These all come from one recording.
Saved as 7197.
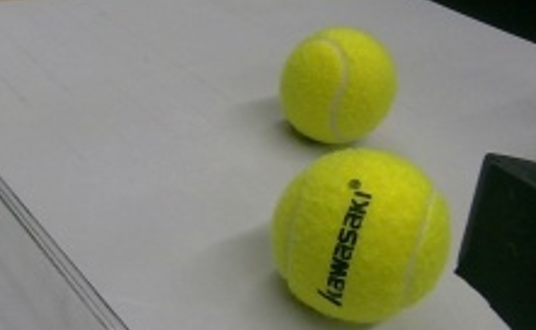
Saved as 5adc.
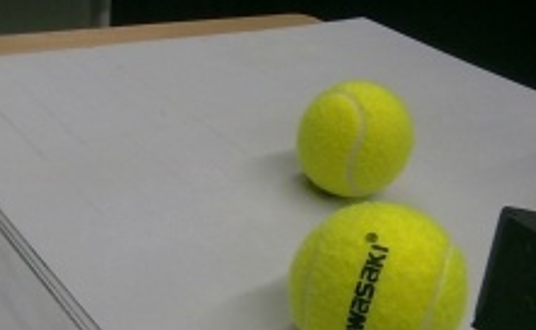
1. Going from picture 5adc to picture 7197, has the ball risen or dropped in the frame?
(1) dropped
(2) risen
2
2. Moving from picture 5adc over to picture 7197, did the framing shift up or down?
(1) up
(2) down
2
